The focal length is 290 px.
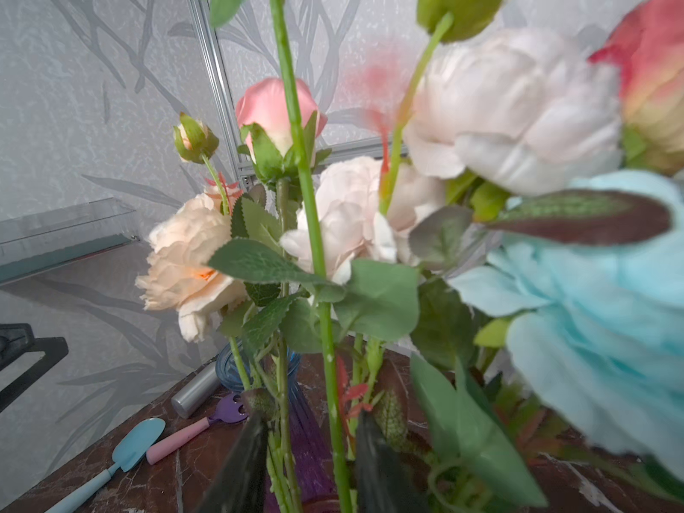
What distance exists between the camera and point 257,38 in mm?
582

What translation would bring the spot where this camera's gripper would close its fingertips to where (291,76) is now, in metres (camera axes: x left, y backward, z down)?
(0.008, -0.011, -0.113)

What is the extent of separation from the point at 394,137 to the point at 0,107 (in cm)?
67.8

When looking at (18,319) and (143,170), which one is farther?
(143,170)

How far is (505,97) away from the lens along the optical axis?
0.259 feet

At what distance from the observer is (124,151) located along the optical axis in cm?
54.5

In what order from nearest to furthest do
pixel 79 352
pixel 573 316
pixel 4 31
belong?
1. pixel 573 316
2. pixel 4 31
3. pixel 79 352

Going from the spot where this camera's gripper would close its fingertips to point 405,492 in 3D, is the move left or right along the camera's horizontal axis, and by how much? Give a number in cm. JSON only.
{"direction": "right", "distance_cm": 2.4}

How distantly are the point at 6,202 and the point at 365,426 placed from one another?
676 mm

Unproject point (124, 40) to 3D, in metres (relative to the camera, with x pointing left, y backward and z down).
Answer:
(0.436, -0.527, -0.402)

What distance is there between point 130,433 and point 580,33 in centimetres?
84.9

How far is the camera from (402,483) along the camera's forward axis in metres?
0.067

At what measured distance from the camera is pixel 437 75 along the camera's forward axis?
0.280ft

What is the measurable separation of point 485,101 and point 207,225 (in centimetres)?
13.6

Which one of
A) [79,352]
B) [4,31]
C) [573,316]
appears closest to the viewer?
[573,316]

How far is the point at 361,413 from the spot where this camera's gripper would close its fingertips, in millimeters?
17

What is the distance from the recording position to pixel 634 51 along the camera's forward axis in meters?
0.127

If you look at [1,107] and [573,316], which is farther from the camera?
[1,107]

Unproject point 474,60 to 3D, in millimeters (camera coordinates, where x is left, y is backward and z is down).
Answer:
(-34, -81, -49)

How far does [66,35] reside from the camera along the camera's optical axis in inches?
18.04

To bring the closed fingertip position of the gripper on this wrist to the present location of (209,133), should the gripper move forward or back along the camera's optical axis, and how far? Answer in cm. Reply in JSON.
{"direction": "forward", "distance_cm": 10.0}

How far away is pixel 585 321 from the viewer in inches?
2.57

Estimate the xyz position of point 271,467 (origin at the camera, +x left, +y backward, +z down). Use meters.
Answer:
(0.036, -0.141, 0.099)

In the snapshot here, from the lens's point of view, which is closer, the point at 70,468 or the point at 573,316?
the point at 573,316

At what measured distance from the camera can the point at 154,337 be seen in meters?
0.626

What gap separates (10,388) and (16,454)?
0.490 meters

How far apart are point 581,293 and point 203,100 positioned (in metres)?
0.796
